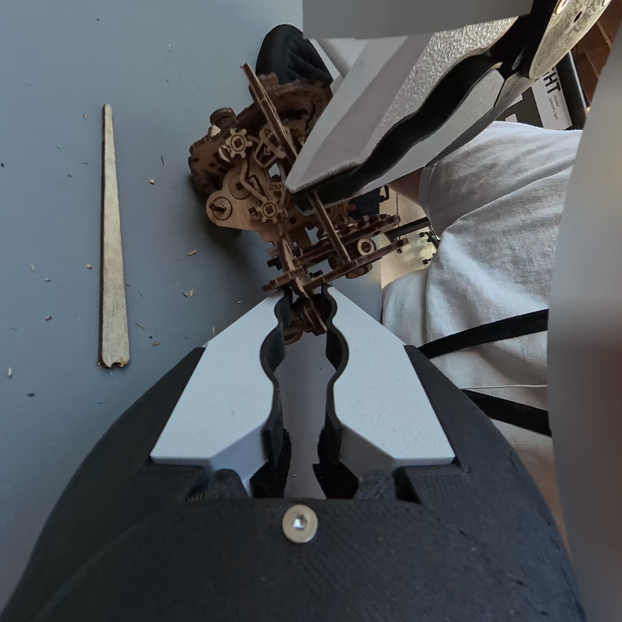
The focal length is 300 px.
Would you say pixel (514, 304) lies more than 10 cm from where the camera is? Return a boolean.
true
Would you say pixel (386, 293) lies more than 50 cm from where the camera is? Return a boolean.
false
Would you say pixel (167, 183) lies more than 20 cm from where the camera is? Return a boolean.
false
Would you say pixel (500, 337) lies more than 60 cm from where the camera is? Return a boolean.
false
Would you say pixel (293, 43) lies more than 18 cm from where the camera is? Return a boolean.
true
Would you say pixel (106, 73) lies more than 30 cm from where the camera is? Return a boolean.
false
